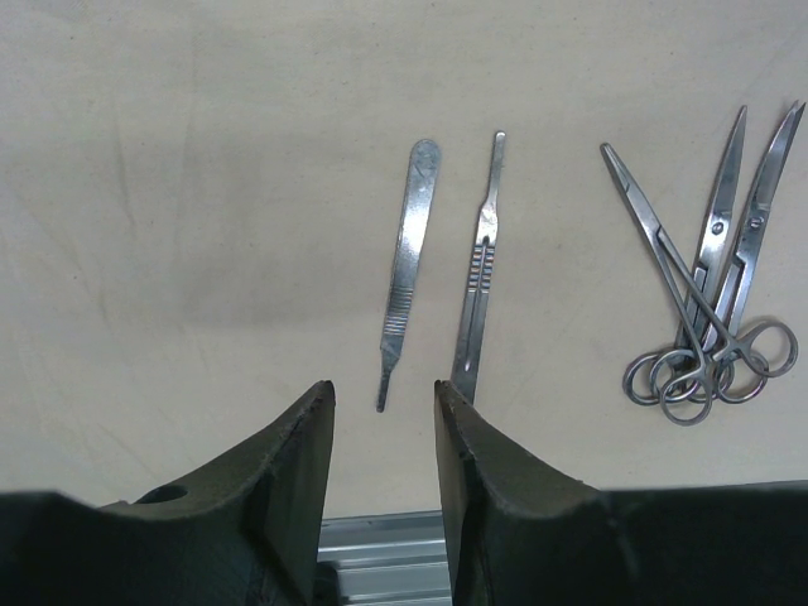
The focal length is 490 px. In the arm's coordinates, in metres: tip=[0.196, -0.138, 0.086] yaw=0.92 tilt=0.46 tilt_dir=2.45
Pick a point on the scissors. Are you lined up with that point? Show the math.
Scissors: pixel (702, 369)
Where the gripper would land: (388, 300)
Offset right in the picture ~ 0.145 m
Offset up in the picture ~ -0.033 m
Picture right, in the arm's axes = (cos(yaw), sin(yaw)) = (cos(0.92), sin(0.92)) = (0.606, 0.796)
Picture up, in the arm's axes = (-sin(yaw), cos(yaw)) = (-0.796, 0.606)
Move = offset right * picture right + offset up * picture up = 0.145 * (0.606, 0.796) + (-0.033) * (-0.796, 0.606) = (0.114, 0.095) m
Target = tip + move = (0.196, -0.138) + (0.114, 0.095) = (0.310, -0.043) m
Length of the move = sqrt(0.114**2 + 0.095**2) = 0.148 m
Lined up (within 0.02 m)? 0.148 >= 0.02, so no
